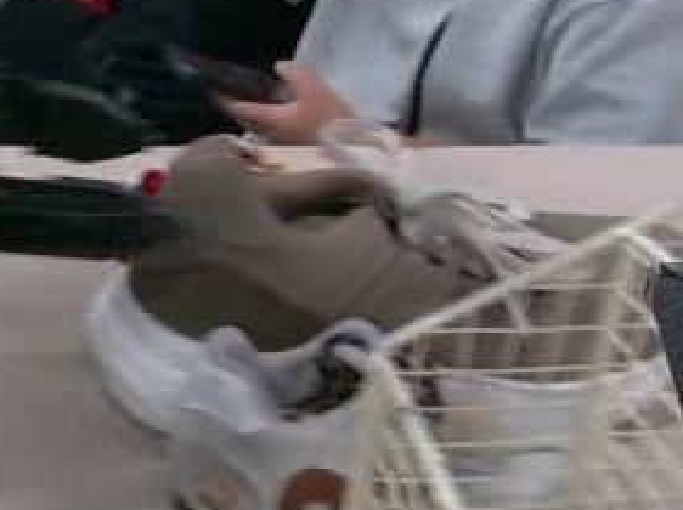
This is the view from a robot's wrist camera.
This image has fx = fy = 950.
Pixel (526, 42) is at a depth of 831 millimeters.
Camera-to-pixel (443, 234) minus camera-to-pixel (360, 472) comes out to 91 millimeters.
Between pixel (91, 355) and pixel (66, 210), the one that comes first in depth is pixel (66, 210).
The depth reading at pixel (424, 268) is 353 millimeters.
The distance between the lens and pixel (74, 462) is 331 millimeters.
